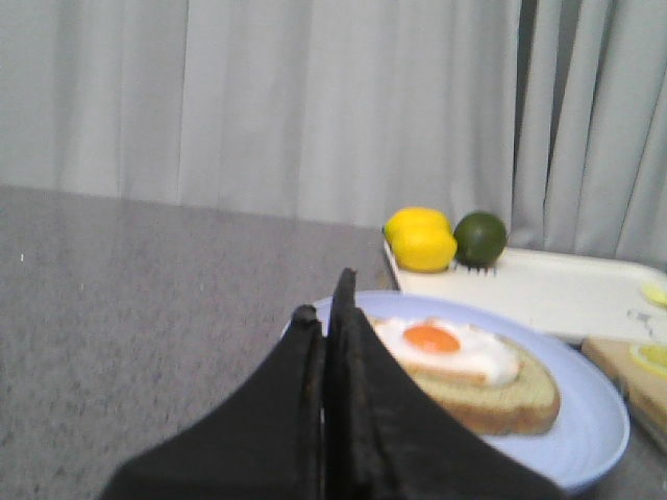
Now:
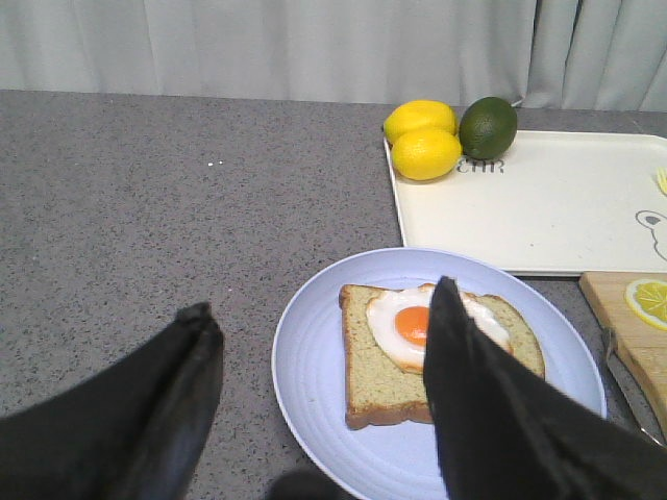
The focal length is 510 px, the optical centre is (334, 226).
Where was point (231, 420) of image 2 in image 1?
hidden
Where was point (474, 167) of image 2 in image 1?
[469, 269]
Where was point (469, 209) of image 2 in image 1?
[467, 294]
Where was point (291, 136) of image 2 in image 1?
[297, 238]
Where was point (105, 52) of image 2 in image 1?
[138, 162]
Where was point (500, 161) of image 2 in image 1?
[493, 268]
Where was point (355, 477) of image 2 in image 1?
hidden
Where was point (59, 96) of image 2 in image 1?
[85, 197]
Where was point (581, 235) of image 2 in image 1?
[577, 319]
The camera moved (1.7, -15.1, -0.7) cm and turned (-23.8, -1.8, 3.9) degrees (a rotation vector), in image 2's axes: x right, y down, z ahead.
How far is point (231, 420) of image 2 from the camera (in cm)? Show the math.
Same point in image 1: hidden, so can't triangulate
Depth by eye ≈ 34.6 cm
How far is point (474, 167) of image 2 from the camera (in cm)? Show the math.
Same point in image 1: (469, 269)
Lens distortion: small
Corrected for the turn = (469, 269) rotated by (23.8, 1.8, -3.9) degrees = (490, 39)
Shift in y = 39 − 167 = -128 px
Pixels from centre = 39 − 226 = -187 px
Depth = (focal length × move down − pixels from centre × move ahead) ÷ shift = (510 × (-15.1) − (-187) × (-0.7)) ÷ (-128) = (-7701 − 130.9) ÷ (-128) = -7831.9 ÷ (-128) = 61.2 cm
